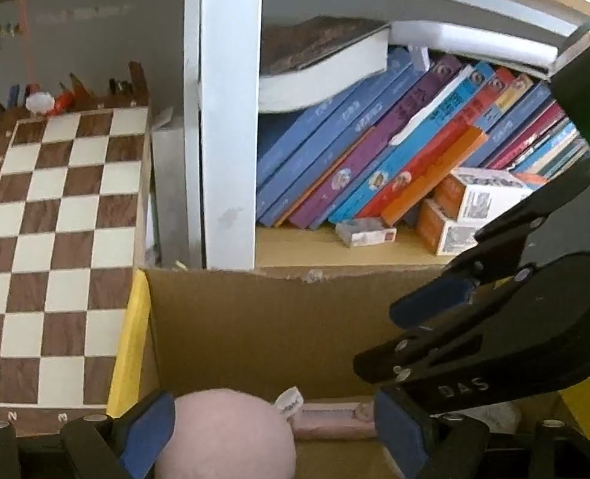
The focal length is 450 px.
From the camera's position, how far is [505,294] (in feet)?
0.482

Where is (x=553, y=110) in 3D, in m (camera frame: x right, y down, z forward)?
(0.293, -0.153, 0.437)

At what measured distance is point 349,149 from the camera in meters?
0.427

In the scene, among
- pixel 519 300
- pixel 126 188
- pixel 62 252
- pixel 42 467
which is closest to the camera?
pixel 42 467

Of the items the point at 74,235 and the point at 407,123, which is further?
the point at 407,123

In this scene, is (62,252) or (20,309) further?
(62,252)

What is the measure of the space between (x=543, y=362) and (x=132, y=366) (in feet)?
0.552

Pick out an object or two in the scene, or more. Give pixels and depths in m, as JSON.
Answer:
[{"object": "white shelf post", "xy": [223, 82], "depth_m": 0.289}, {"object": "open cardboard box", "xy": [275, 293], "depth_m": 0.260}, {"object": "pink cutter", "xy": [332, 417], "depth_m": 0.284}, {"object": "chessboard", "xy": [58, 263], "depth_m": 0.276}, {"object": "pink plush toy", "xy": [226, 450], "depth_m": 0.195}]

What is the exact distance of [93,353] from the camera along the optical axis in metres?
0.249

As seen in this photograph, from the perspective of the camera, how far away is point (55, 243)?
28.4 centimetres

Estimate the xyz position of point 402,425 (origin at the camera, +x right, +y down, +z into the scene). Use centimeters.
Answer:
(2.8, 4.6, 10.4)

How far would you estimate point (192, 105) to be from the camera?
0.314 meters

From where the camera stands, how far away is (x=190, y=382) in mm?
286

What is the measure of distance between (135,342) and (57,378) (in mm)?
84

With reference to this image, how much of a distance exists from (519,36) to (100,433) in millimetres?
681

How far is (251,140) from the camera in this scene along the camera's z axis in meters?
0.313

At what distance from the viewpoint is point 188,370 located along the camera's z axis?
28.0 centimetres

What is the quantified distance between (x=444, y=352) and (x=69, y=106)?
36.3 centimetres
